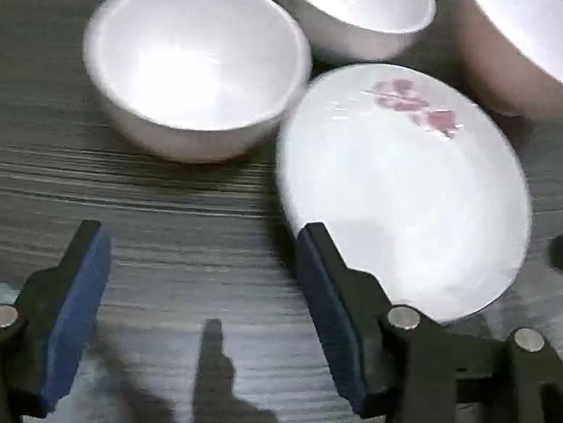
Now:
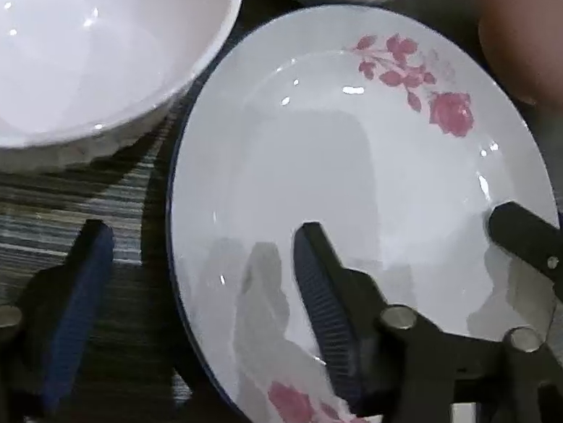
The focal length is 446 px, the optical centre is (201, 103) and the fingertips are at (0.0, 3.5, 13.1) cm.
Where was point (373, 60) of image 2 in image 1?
[385, 96]
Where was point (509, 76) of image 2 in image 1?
[488, 96]
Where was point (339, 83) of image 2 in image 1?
[366, 112]
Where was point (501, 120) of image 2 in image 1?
[477, 125]
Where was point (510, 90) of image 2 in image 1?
[490, 107]
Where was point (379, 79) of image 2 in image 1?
[391, 108]
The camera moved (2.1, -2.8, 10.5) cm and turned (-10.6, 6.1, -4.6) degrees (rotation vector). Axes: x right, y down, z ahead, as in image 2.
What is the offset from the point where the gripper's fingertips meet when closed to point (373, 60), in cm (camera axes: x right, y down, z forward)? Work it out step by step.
Same point in image 1: (385, 96)
Lens distortion: too large to triangulate
Depth by eye ~ 17.1 cm
Right of the camera ~ 6.9 cm
Down from the camera ~ -1.7 cm
From the fingertips = (right, down, depth) - fingertips = (6.9, -1.7, 17.1) - (0.0, 3.5, 13.1) = (6.9, -5.2, 4.0) cm
Would the fingertips close on that exact spot? no
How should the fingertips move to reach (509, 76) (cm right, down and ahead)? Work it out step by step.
Same point in image 1: (488, 96)
Lens distortion: large, but it has little effect on this depth
With the camera's turn undone = (488, 96) rotated by (10.6, -6.1, 4.6) degrees = (431, 36)
Shift in x = 431 - 509 = -78 px
Pixels from centre = 431 - 201 = 230 px
Depth = (focal length * move right - pixels from centre * move ahead) / shift = (446 * 2.1 - 230 * 10.5) / (-78) = (936.6 - 2415) / (-78) = -1478.4 / (-78) = 19.0 cm
Right of the camera ~ 15.9 cm
Down from the camera ~ -1.4 cm
From the fingertips = (right, down, depth) - fingertips = (15.9, -1.4, 19.0) - (0.0, 3.5, 13.1) = (15.9, -4.9, 5.9) cm
Would the fingertips close on that exact spot? no
